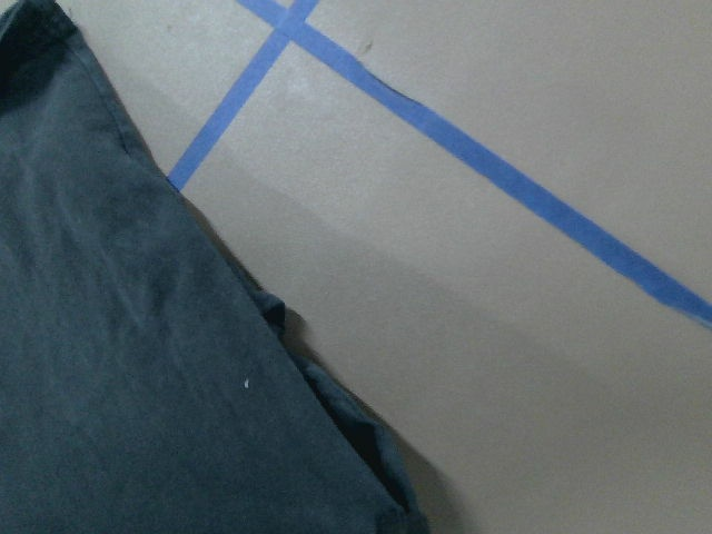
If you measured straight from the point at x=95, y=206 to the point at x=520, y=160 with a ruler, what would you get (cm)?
18.1
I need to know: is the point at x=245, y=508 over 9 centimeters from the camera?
yep
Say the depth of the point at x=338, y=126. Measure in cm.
22.2
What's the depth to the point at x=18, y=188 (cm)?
24.2
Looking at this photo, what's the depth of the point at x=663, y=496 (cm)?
18.1
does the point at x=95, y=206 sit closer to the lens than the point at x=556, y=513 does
nope
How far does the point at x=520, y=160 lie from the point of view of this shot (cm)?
20.3
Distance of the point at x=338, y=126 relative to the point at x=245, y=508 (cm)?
16.4
